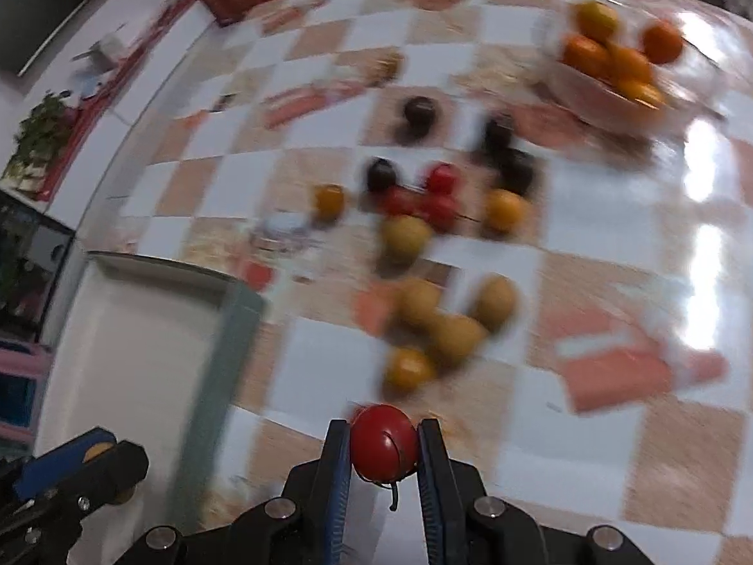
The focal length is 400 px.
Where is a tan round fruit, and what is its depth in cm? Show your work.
Pixel: (495, 302)
Edge pixels: (478, 289), (512, 315)
Size in the image = sqrt((512 - 478)^2 + (315 - 289)^2) = 43 px
Physical size: about 2.0 cm
Depth = focal length * physical size / size in the image = 400 * 2.0 / 43 = 18.6 cm
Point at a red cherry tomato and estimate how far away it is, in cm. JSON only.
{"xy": [442, 178], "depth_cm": 20.8}
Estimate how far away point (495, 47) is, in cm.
24.8
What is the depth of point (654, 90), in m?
0.164
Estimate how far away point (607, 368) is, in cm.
17.0
